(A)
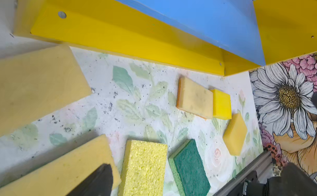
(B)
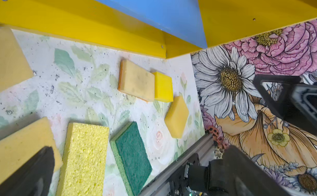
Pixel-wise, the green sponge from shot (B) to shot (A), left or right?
Right.
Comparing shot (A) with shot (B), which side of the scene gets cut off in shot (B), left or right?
Left.
